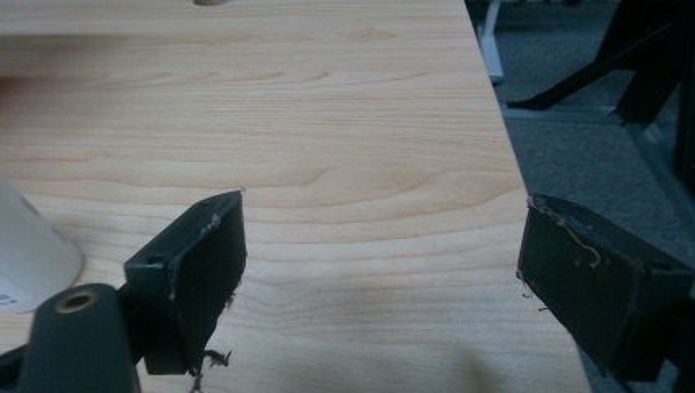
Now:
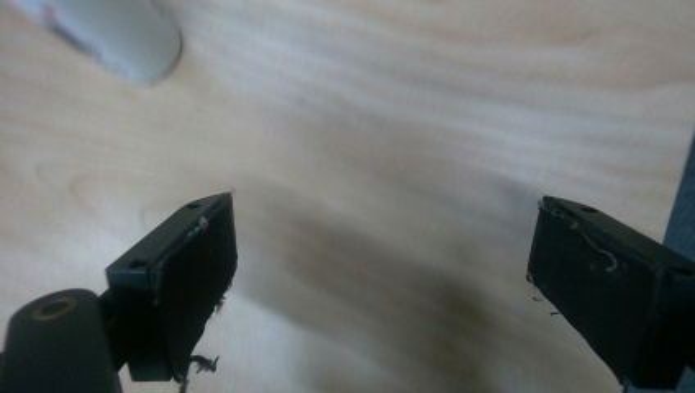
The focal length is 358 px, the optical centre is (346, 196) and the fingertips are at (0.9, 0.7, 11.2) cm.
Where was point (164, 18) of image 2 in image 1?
[67, 245]
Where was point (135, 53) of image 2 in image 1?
[32, 275]
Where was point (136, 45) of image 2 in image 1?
[34, 267]
